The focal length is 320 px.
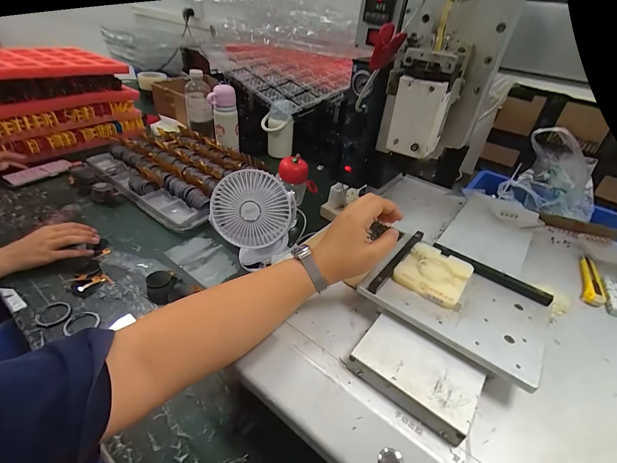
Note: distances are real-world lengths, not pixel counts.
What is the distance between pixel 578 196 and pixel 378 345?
29.96 inches

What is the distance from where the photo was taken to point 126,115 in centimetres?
100.9

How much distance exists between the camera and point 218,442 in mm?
399

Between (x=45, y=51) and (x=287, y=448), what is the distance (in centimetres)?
128.7

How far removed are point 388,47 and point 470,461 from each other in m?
0.51

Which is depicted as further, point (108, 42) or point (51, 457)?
point (108, 42)

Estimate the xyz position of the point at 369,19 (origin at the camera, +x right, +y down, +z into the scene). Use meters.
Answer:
(0.105, -0.365, 0.548)

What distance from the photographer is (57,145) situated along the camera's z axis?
3.055 ft

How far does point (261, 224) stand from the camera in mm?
630

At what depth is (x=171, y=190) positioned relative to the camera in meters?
0.78

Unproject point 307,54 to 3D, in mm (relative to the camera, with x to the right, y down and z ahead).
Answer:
(-2, -514, 918)

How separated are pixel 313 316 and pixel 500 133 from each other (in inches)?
33.21

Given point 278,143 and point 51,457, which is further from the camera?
point 278,143

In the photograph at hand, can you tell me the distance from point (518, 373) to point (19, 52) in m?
1.50

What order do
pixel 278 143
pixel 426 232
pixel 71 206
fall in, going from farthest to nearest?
pixel 278 143, pixel 71 206, pixel 426 232

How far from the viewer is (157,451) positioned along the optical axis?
0.38 metres

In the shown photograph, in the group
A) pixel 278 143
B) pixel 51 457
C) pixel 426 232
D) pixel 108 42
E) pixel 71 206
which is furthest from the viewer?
pixel 108 42

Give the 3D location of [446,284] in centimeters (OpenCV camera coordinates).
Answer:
(17.1, 6.5, 39.2)

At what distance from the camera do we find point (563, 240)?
0.57 meters

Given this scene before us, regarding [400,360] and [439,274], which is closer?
[400,360]

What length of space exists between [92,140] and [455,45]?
1.02 metres

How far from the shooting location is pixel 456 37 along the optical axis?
15.74 inches

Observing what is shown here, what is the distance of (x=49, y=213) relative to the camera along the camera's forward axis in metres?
0.72
